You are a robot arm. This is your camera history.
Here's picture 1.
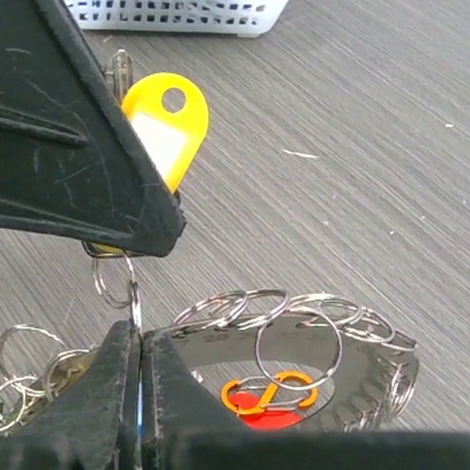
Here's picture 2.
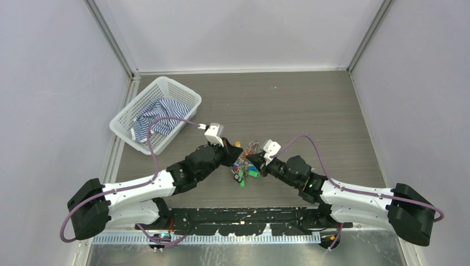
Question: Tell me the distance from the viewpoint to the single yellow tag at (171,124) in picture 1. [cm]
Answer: 14 centimeters.

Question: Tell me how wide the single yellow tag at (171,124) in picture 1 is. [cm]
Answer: 2 centimeters.

